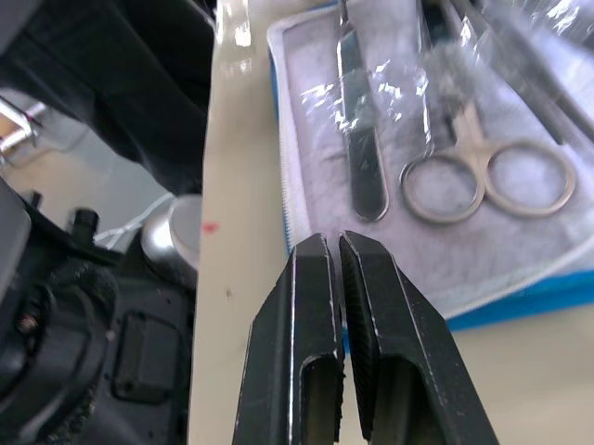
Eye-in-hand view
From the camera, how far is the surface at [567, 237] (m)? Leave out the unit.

0.091

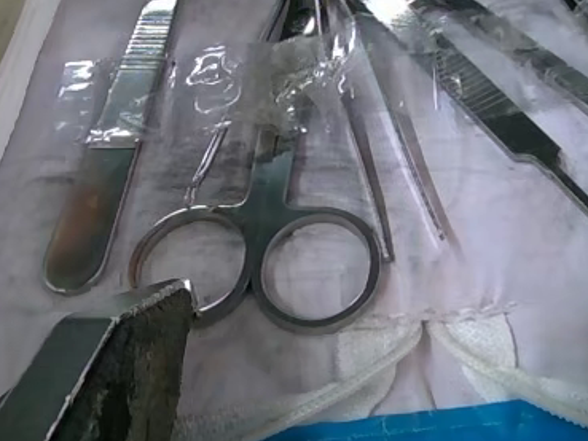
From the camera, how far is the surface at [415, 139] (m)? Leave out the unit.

0.131

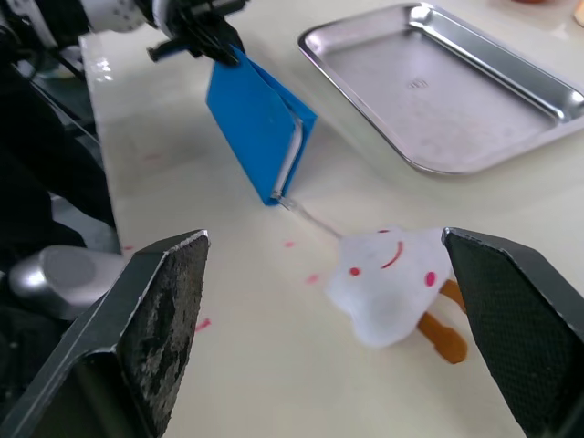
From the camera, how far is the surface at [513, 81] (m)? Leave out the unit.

0.389

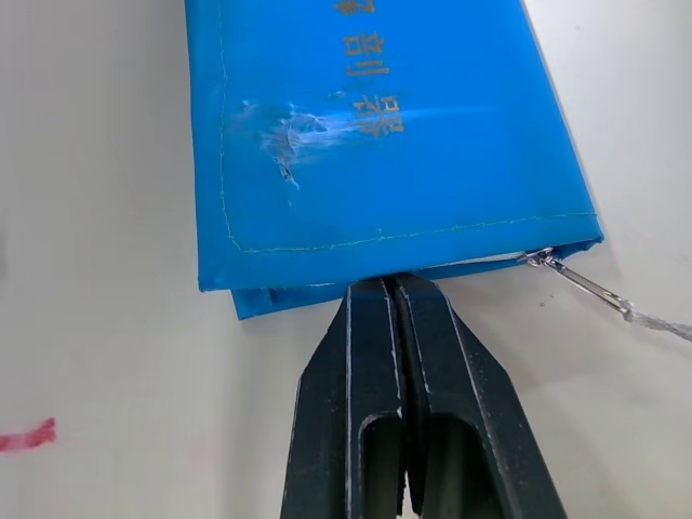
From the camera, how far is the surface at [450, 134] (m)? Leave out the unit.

0.103

